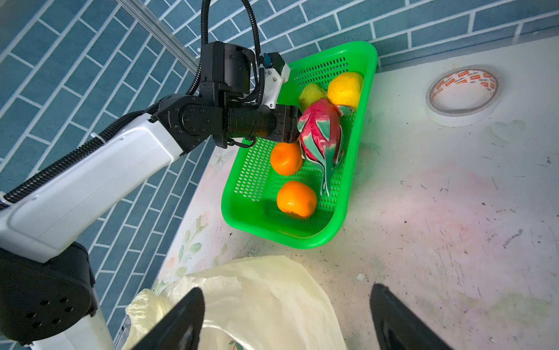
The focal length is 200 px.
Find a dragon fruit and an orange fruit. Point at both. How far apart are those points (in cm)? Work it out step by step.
Dragon fruit: pixel (319, 127), depth ~ 35.5 cm
Orange fruit: pixel (295, 194), depth ~ 35.6 cm
Offset in the image plane ~ 12.2 cm
Depth offset = 35.6 - 35.5 = 0.1 cm
Distance = sqrt(offset in the image plane**2 + depth offset**2) = sqrt(12.2**2 + 0.1**2) = 12.2 cm
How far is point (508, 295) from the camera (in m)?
0.23
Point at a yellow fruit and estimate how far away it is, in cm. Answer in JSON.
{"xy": [344, 88], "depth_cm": 38.0}
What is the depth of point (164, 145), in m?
0.24
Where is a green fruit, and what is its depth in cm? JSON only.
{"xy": [313, 92], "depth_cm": 43.7}
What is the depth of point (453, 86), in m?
0.34
